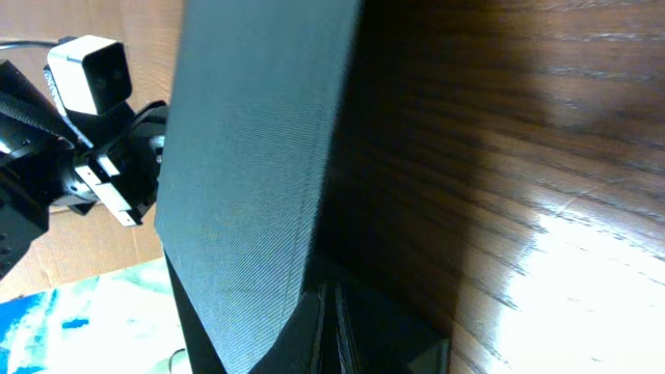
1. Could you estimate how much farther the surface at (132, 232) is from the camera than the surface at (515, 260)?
0.780 m
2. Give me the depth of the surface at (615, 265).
0.088 m
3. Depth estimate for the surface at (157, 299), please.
0.955 m
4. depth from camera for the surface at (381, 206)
0.160 m
